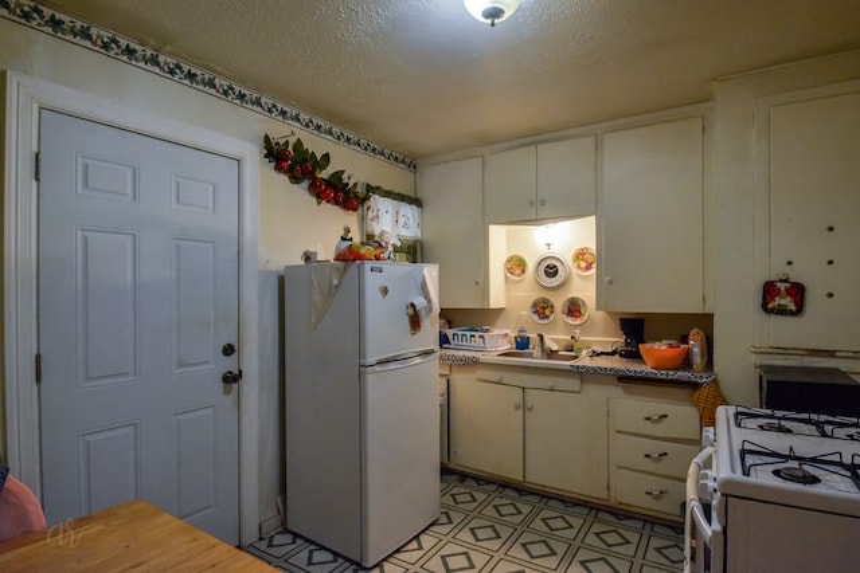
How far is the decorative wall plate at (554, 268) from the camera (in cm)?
318.7
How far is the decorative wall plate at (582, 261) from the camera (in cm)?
307.8
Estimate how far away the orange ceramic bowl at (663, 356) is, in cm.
233.2
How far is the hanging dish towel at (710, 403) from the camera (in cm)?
214.3
